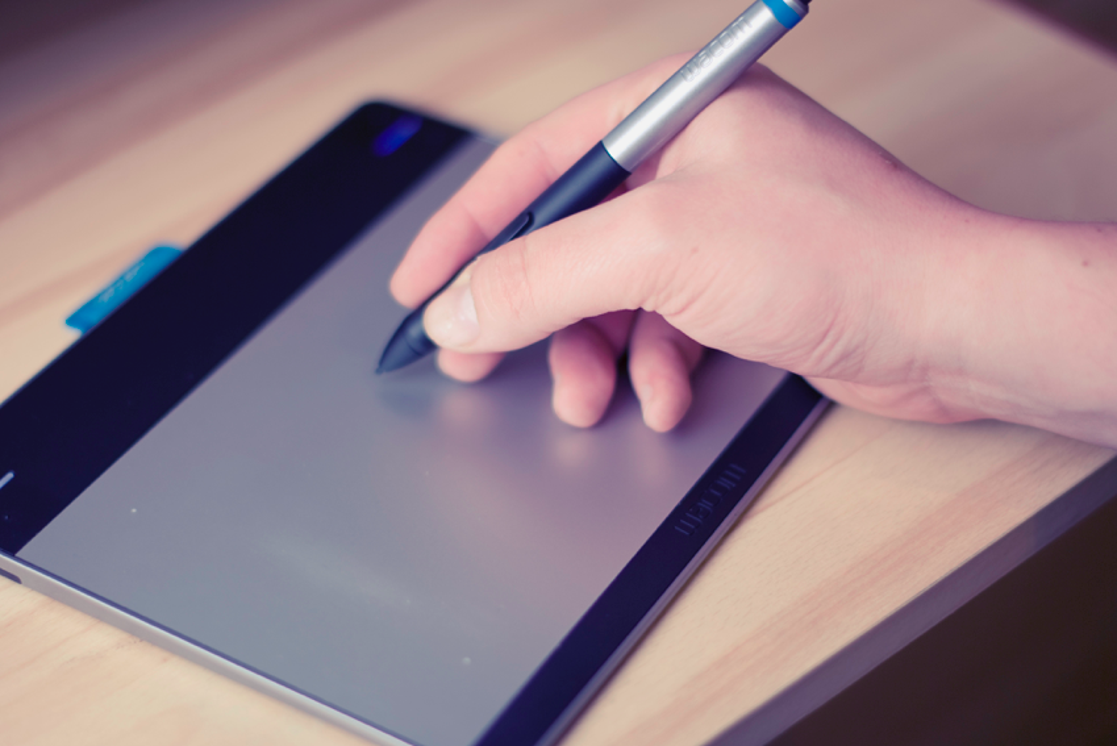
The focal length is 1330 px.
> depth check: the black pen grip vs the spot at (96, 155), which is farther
the spot at (96, 155)
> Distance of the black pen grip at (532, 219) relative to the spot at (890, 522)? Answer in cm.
10.6 centimeters
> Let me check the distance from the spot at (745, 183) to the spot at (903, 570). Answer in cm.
8.7 centimeters
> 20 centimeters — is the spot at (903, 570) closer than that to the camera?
no
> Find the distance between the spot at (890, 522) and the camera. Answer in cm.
28.0 centimeters
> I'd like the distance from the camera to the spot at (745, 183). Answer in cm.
28.4 centimeters
